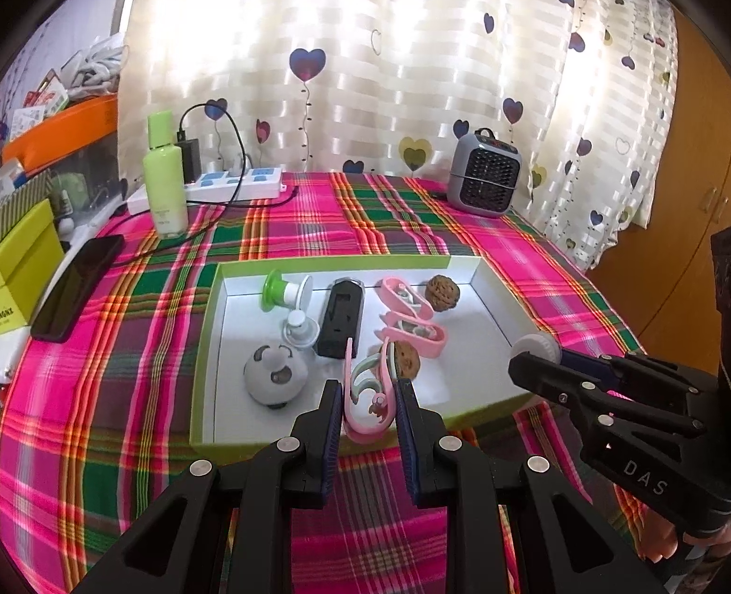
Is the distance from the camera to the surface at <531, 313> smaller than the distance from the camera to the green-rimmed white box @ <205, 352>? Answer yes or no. no
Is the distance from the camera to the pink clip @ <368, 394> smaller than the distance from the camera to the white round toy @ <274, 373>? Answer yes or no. yes
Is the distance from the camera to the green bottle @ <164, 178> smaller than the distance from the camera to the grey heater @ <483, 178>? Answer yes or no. yes
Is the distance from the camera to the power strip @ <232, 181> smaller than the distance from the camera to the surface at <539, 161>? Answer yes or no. yes
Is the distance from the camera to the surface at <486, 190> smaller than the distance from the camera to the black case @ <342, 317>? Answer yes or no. no
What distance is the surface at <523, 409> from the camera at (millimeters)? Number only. 179
